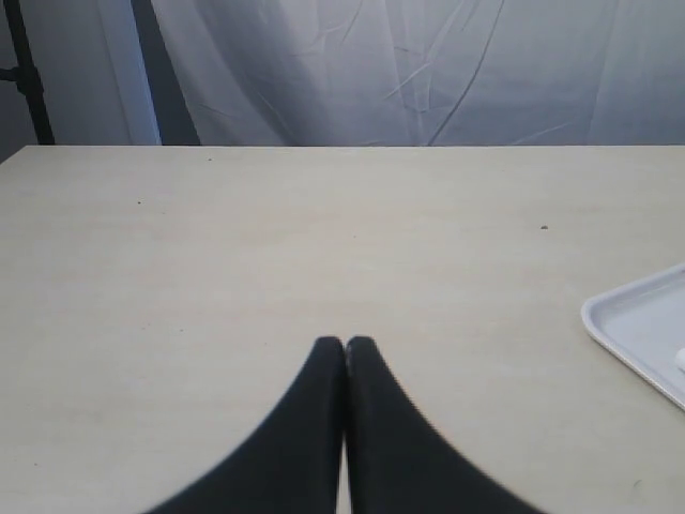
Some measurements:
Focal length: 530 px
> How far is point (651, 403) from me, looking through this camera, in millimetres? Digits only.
328
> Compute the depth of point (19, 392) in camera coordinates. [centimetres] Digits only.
34.2
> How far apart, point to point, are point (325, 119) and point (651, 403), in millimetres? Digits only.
576
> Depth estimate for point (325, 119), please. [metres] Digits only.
0.787
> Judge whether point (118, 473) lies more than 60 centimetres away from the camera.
no
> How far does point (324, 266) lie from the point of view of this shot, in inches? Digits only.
17.9
